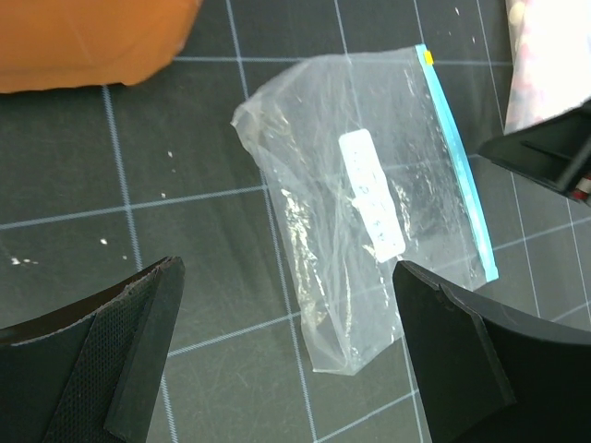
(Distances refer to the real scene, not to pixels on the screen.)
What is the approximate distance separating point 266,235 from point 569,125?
10.09 inches

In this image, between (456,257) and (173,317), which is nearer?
(173,317)

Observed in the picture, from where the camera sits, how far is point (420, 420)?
344 mm

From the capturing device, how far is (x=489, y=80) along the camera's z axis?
0.428m

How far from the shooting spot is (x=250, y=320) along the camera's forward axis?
282mm

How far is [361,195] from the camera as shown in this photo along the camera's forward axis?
33.6cm

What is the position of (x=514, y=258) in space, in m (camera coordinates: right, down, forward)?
(0.256, 0.041, 0.421)

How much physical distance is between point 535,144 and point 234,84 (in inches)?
10.06

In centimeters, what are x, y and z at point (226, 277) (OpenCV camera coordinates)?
(-5.3, 4.1, 27.7)

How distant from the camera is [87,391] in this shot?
0.080 metres

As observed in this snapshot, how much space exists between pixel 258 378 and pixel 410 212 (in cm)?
20.9

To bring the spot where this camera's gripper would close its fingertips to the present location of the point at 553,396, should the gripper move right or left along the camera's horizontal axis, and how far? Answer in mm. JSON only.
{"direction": "right", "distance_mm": 46}

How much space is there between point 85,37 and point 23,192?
116mm

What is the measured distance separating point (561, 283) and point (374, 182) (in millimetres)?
310

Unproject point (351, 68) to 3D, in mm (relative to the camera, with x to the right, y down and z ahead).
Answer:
(52, -147, 343)

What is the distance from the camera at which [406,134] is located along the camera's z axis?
14.40 inches

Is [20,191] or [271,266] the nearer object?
[20,191]

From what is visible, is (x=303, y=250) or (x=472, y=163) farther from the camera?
(x=472, y=163)

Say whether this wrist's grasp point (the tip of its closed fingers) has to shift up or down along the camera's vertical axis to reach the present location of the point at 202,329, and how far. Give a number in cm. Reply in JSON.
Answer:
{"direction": "down", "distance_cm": 6.0}

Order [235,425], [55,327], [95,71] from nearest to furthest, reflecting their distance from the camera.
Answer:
1. [55,327]
2. [95,71]
3. [235,425]

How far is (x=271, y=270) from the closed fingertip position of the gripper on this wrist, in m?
0.146

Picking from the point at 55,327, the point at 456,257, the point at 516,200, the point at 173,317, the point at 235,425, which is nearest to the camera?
the point at 55,327

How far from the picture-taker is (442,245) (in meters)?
0.374

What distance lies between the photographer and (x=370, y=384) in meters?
0.323

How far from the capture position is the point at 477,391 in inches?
3.26

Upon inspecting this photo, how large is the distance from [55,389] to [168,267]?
65mm

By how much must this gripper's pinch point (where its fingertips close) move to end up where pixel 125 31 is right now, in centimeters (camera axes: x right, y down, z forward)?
(-7.9, -11.0, 2.3)
